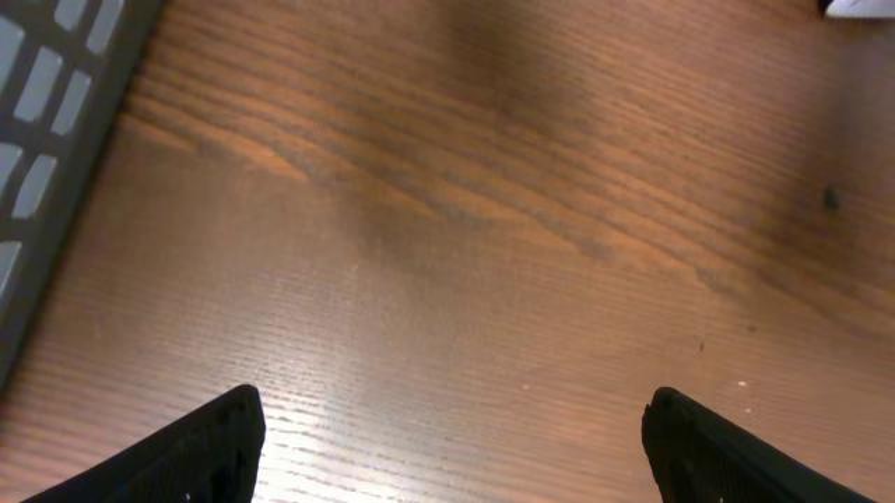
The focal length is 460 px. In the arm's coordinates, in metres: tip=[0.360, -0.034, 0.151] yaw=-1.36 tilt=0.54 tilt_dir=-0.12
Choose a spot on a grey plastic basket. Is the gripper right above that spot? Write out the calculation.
Grey plastic basket: pixel (70, 39)
Going straight down, the gripper lands at: (394, 325)
Gap right in the picture ≈ -0.126 m
Gap up in the picture ≈ 0.114 m
Picture right, in the arm's axes = (cos(yaw), sin(yaw)) = (cos(-1.36), sin(-1.36)) = (0.209, -0.978)
Picture up, in the arm's axes = (-sin(yaw), cos(yaw)) = (0.978, 0.209)
Move = gap right · picture right + gap up · picture up = -0.126 · (0.209, -0.978) + 0.114 · (0.978, 0.209) = (0.085, 0.147) m
Goal = tip + move = (0.360, -0.034) + (0.085, 0.147) = (0.445, 0.113) m
Length of the move = √(0.085² + 0.147²) = 0.170 m
Lined up (within 0.02 m)? 0.170 ≥ 0.02, so no
